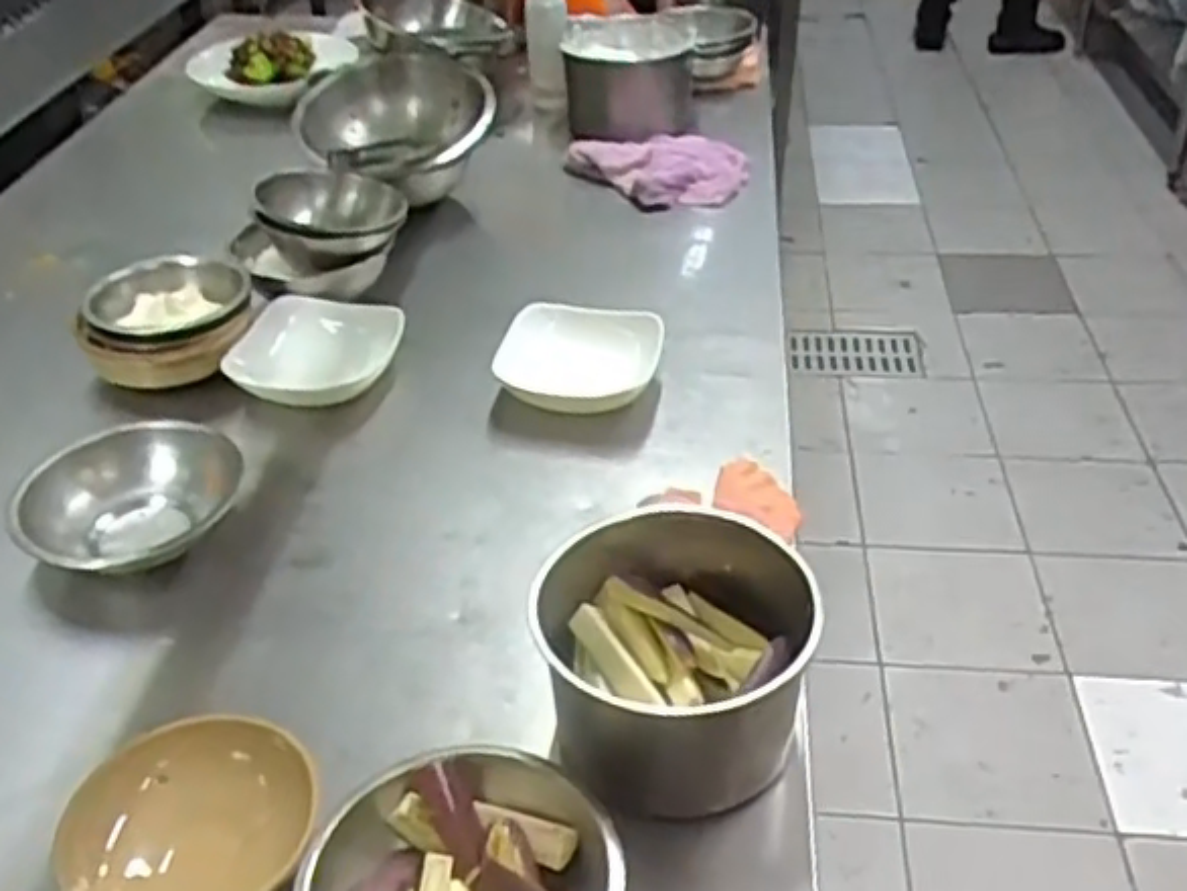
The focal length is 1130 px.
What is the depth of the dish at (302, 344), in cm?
110.6
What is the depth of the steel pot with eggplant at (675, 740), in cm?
73.1
